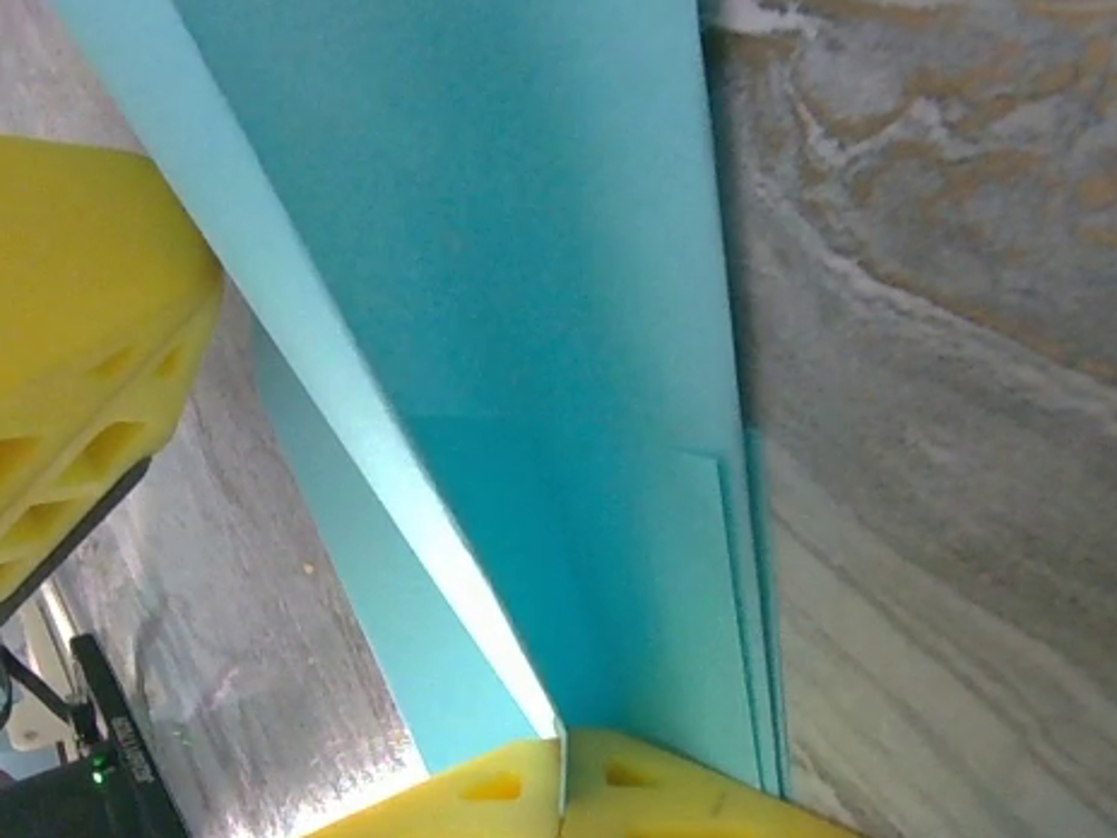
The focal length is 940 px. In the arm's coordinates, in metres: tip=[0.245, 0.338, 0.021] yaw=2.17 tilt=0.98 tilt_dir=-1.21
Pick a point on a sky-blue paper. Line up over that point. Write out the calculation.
Sky-blue paper: pixel (408, 73)
Going straight down, the gripper lands at: (611, 759)
Gap right in the picture ≈ -0.012 m
Gap up in the picture ≈ 0.068 m
Picture right, in the arm's axes = (cos(yaw), sin(yaw)) = (cos(2.17), sin(2.17)) = (-0.564, 0.826)
Picture up, in the arm's axes = (-sin(yaw), cos(yaw)) = (-0.826, -0.564)
Move = gap right * picture right + gap up * picture up = -0.012 * (-0.564, 0.826) + 0.068 * (-0.826, -0.564) = (-0.049, -0.048) m
Goal = tip + move = (0.245, 0.338) + (-0.049, -0.048) = (0.196, 0.290) m
Distance to move = sqrt((-0.049)^2 + (-0.048)^2) = 0.069 m
Lined up before moving (within 0.02 m)? 0.069 >= 0.02, so no
